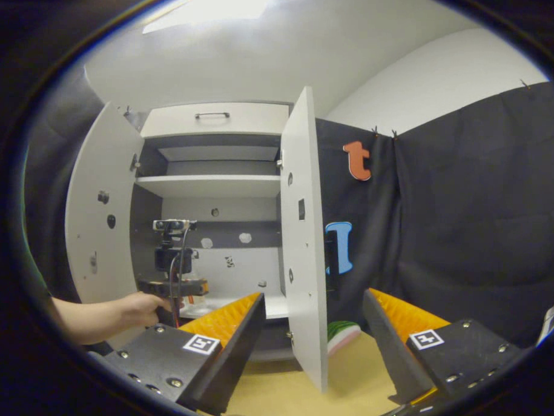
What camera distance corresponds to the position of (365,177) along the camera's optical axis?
1.02 m

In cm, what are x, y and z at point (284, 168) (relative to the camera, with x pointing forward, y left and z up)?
(50.7, -1.7, 12.0)

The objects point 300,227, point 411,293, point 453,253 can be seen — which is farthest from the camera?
point 411,293

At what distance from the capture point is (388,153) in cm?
112.2

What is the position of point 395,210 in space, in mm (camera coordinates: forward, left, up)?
(1030, -717, -11)

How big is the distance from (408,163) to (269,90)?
1.86 meters

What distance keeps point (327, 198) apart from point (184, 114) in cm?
77.6

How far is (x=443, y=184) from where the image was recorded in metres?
0.76

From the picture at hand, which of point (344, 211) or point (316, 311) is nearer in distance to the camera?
point (316, 311)

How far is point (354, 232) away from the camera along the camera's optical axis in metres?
0.96

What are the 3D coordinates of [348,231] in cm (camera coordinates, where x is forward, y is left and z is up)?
(94.6, -36.7, -14.1)

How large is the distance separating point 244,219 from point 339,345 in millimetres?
700

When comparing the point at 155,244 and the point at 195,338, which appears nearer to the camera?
the point at 195,338

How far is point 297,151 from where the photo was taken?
376 mm

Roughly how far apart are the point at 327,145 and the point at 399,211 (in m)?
0.64

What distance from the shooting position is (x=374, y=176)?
1047mm

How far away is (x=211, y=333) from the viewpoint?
0.09m

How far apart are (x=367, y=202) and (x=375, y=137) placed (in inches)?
21.61

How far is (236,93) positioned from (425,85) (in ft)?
6.68

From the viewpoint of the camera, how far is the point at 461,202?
644mm

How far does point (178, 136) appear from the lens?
523 mm

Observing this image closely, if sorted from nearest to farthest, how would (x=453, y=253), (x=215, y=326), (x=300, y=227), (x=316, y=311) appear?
(x=215, y=326), (x=316, y=311), (x=300, y=227), (x=453, y=253)

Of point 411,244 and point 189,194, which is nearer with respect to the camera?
point 189,194
